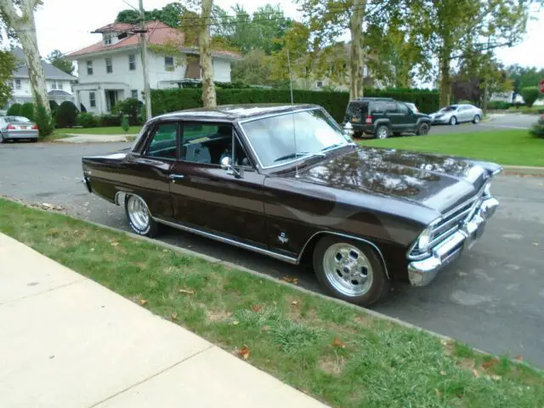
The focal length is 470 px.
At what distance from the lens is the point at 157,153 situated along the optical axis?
19.5ft

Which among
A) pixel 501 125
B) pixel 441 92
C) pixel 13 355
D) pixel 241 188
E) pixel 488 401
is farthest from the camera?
pixel 441 92

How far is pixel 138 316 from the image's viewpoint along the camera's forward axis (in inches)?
150

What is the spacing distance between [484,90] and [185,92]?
36108 mm

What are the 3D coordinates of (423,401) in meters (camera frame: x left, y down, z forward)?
(-0.85, 1.11, 2.67)

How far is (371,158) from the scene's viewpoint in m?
5.09

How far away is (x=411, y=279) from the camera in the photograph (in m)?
3.74

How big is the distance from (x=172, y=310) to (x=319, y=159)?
217cm

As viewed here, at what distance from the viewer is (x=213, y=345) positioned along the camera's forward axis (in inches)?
133

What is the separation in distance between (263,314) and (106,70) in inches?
1575

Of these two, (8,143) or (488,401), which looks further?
(8,143)

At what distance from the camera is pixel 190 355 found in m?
3.25

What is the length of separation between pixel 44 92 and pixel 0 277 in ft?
81.2

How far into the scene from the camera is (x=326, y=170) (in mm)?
4633

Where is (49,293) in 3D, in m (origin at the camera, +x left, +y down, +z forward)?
(2.02, 0.82, 4.31)

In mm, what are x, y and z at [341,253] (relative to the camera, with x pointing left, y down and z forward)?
(-615, 441, 4207)

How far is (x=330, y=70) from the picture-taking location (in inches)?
1377

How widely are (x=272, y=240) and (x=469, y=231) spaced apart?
182 centimetres

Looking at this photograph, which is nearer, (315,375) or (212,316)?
(315,375)

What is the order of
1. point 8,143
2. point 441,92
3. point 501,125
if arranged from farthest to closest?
point 441,92
point 501,125
point 8,143

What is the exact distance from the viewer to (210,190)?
508 centimetres

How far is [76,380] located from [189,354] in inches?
28.8
